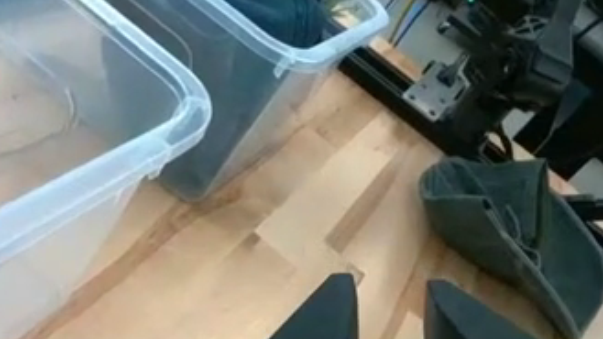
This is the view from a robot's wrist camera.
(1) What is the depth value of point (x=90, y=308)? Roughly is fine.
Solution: Approx. 367 mm
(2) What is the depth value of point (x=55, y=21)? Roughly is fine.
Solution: Approx. 297 mm
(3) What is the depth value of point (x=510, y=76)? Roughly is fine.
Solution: Approx. 597 mm
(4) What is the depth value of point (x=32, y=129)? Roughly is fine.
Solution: Approx. 430 mm
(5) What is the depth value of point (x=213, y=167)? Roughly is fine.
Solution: Approx. 426 mm
